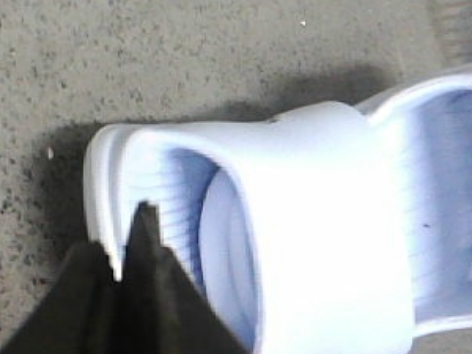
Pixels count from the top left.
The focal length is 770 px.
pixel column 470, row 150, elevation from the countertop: 7 centimeters
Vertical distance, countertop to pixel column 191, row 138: 4 centimeters
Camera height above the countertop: 18 centimeters
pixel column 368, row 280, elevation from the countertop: 5 centimeters
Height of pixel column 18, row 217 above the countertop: 0 centimeters
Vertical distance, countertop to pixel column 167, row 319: 11 centimeters
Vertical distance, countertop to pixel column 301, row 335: 4 centimeters
